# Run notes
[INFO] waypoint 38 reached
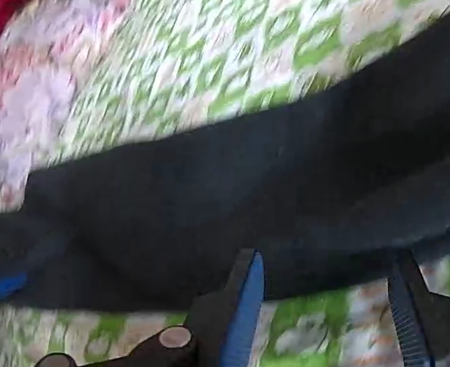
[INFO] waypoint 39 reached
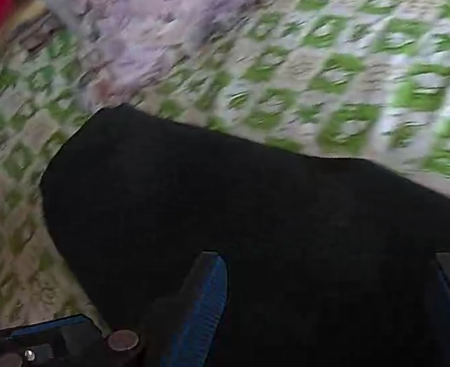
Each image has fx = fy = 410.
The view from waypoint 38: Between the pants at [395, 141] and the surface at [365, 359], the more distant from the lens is the pants at [395, 141].
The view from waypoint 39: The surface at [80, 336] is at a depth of 18.8 centimetres.
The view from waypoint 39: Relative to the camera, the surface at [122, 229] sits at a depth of 26.1 centimetres.
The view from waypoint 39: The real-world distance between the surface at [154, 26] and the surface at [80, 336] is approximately 37.2 centimetres.
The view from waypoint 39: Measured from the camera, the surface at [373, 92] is 27.6 centimetres away.
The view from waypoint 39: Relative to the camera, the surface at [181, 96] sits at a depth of 41.2 centimetres.
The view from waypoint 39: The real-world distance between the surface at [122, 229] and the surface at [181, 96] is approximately 19.1 centimetres.
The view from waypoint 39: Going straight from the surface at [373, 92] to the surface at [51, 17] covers 45.8 centimetres.
